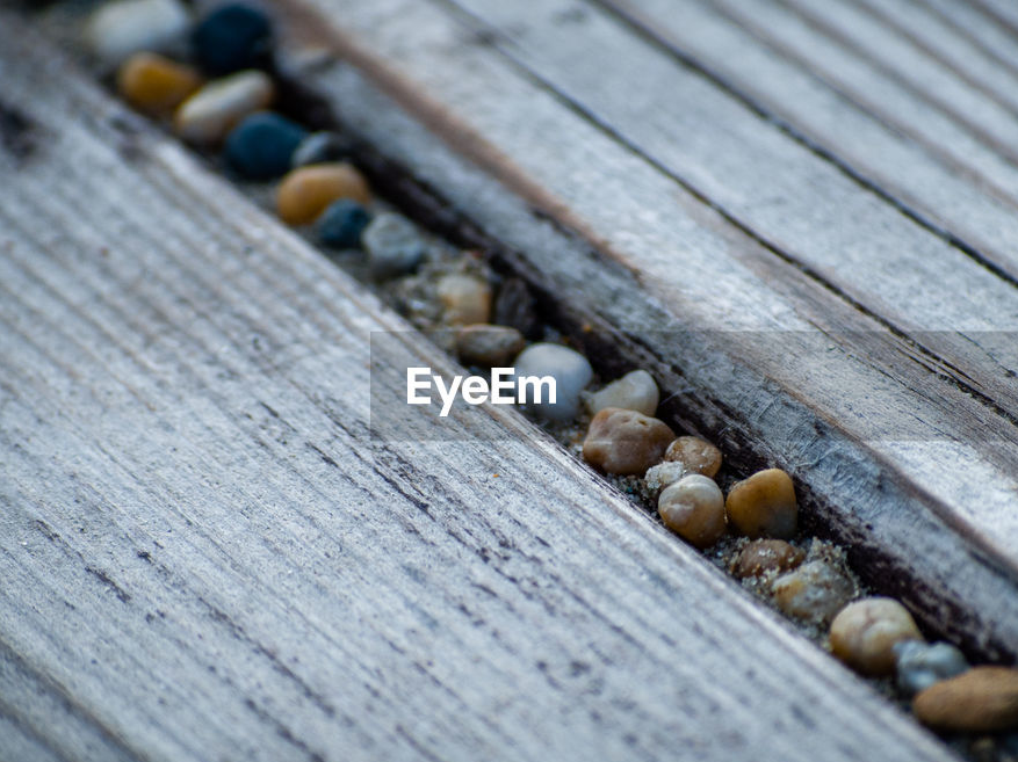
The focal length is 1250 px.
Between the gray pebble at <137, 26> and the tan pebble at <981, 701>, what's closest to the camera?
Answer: The tan pebble.
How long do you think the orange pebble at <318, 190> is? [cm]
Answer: That's around 1.0 cm.
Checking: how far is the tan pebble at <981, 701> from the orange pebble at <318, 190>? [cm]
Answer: About 8.8 cm, straight-line.
